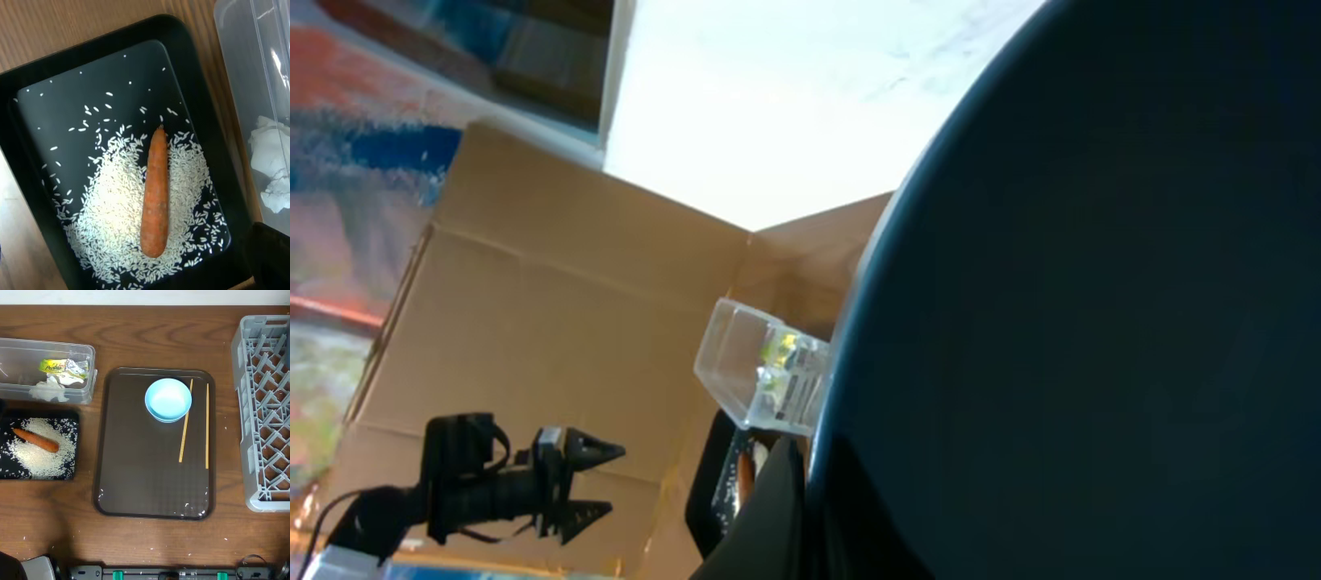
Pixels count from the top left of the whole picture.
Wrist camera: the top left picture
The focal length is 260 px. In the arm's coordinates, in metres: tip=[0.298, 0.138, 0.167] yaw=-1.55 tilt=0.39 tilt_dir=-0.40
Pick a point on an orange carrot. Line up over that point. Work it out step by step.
Orange carrot: pixel (155, 193)
Spot straight below the gripper: (90, 161)
Error right in the image ≈ 0.062 m
Error up in the image ≈ -0.028 m
Image right, in the arm's axes = (cos(yaw), sin(yaw)) = (cos(-1.55), sin(-1.55)) = (0.021, -1.000)
Image up, in the arm's axes = (-sin(yaw), cos(yaw)) = (1.000, 0.021)
Move = error right × image right + error up × image up = 0.062 × (0.021, -1.000) + (-0.028) × (1.000, 0.021) = (-0.027, -0.063) m
Target = tip + move = (0.298, 0.138) + (-0.027, -0.063) = (0.271, 0.075) m
Distance to move = √((-0.027)² + (-0.063)²) = 0.069 m
Lined up before moving (within 0.02 m)? 0.069 ≥ 0.02, so no
